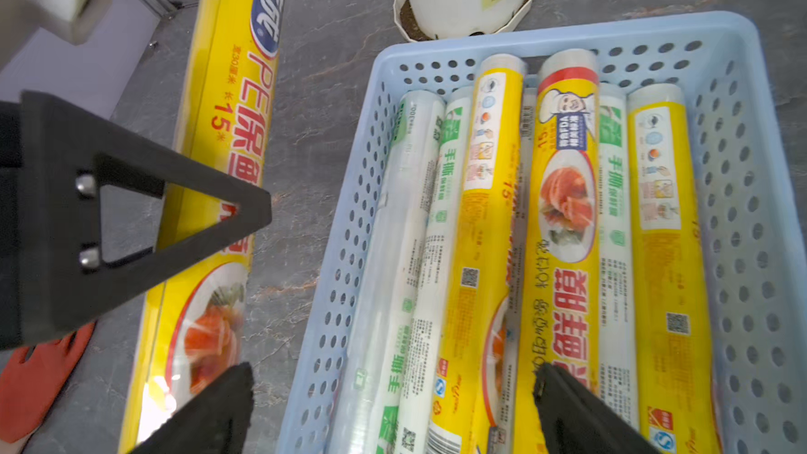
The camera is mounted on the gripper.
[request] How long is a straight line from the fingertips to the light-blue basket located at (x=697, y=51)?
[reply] Straight-line range from the fingertips to the light-blue basket located at (x=697, y=51): 28.3 centimetres.
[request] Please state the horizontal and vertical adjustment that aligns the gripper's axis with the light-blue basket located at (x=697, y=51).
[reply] The sideways and vertical offset from the gripper's axis to the light-blue basket located at (x=697, y=51) is 20.8 centimetres to the right and 8.7 centimetres up.
